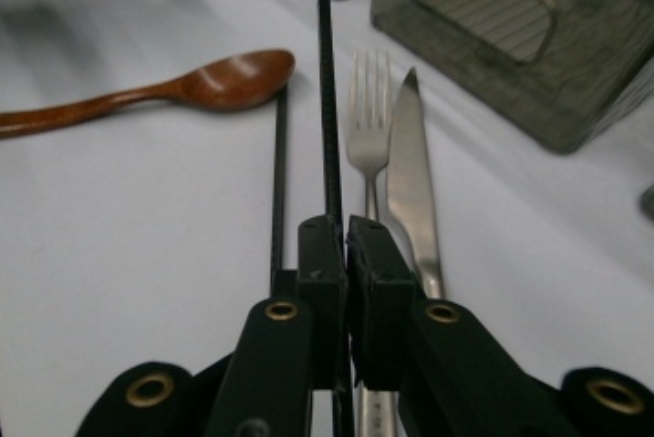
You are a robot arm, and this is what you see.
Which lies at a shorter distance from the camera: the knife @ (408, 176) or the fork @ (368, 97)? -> The knife
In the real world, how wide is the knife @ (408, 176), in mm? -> 19mm
